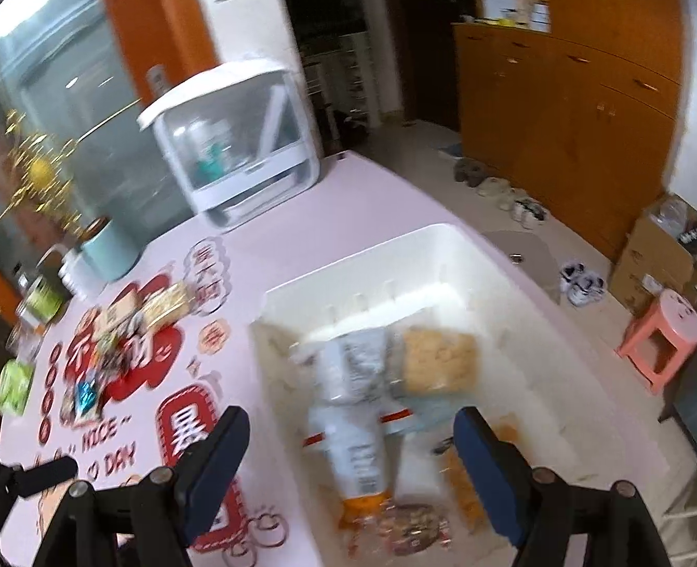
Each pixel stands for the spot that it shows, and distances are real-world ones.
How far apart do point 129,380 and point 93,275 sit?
355mm

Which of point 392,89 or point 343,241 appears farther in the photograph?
point 392,89

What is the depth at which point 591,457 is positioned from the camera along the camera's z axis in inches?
7.42

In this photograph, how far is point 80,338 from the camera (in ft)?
1.605

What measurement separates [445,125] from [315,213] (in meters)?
2.702

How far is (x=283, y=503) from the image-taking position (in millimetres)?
247

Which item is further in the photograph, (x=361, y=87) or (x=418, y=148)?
(x=361, y=87)

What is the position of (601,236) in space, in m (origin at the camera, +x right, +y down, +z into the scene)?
(1.330, -0.299, 1.286)

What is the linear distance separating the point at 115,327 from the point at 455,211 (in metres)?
1.697

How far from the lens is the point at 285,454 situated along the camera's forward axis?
0.202m

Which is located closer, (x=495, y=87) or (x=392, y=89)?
(x=495, y=87)

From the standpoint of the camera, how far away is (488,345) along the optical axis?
0.321 m

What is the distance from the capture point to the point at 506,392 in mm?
280

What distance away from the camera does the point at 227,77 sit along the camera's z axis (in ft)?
1.430

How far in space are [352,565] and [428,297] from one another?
0.305 m

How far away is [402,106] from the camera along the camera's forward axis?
2886 mm

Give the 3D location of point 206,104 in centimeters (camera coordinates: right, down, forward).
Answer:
(-24.1, -31.8, 44.9)

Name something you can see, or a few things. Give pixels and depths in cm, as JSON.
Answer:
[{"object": "white bin", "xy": [459, 248], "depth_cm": 33.7}]
